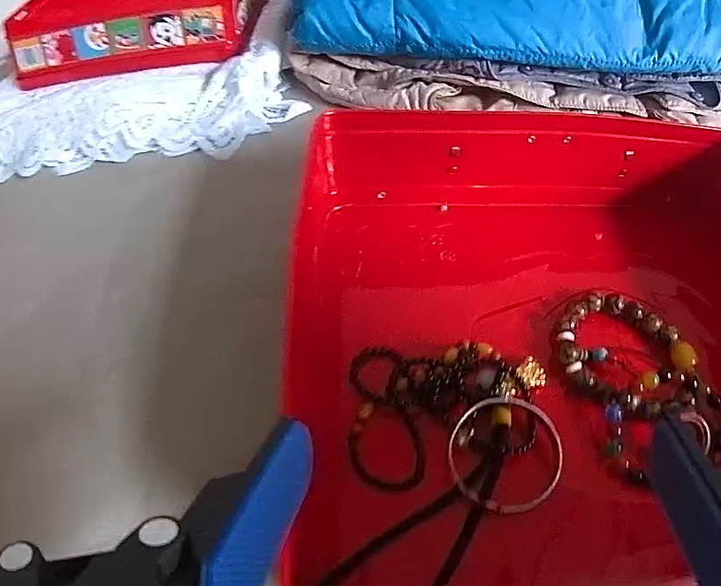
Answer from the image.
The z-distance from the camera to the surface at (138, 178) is 34.6 centimetres.
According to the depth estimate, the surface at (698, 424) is 21.1 centimetres from the camera.
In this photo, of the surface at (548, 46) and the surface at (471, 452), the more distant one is the surface at (548, 46).
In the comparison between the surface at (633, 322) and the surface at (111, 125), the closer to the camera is the surface at (633, 322).
